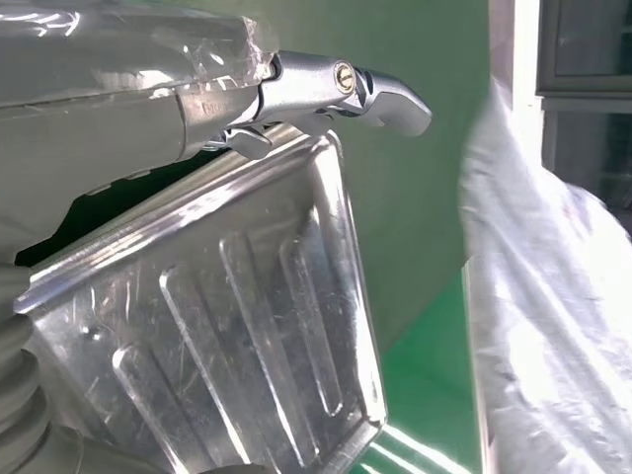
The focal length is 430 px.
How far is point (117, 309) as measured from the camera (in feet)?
0.783

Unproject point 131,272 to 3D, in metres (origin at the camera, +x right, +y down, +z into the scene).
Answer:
(-0.105, 0.020, 0.241)

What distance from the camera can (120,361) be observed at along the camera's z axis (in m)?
0.246

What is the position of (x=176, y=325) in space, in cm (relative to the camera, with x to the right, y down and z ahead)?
(-8.9, 5.6, 27.0)

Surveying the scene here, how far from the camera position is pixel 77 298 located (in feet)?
0.726

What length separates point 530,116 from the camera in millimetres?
2531

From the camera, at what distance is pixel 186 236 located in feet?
0.860

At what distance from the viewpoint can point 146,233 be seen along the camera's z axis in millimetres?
243

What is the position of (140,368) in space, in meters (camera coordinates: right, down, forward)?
(-0.106, 0.080, 0.256)

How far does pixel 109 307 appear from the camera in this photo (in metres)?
0.235

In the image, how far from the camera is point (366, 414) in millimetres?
428

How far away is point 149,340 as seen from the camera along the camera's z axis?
0.258 m
